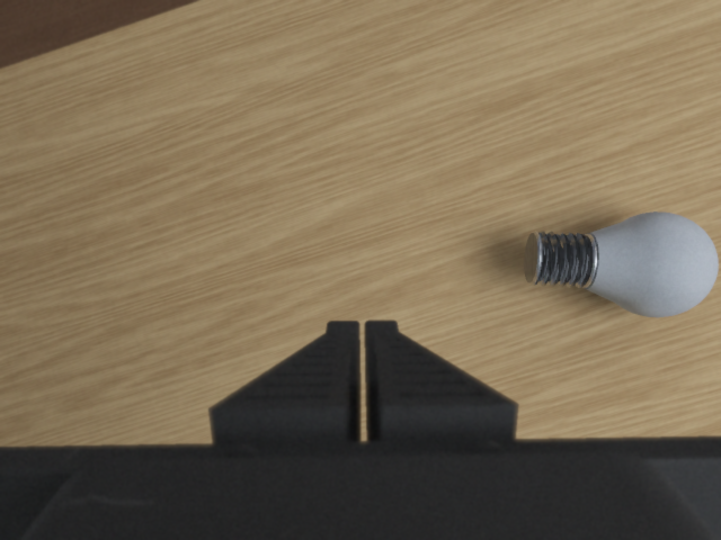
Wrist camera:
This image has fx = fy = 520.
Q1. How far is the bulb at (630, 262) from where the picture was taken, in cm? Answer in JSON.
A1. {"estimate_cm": 22.1}

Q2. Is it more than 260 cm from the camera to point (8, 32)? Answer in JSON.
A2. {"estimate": false}

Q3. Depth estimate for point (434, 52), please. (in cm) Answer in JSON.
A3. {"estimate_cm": 27.6}

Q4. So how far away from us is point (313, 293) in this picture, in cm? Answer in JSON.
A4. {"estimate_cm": 27.0}

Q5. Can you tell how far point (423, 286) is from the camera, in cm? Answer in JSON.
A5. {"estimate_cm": 26.7}

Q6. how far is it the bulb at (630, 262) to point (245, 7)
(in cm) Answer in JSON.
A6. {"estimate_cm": 23.6}

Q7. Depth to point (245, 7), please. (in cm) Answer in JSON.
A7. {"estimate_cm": 28.4}

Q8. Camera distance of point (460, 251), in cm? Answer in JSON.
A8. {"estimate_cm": 26.7}

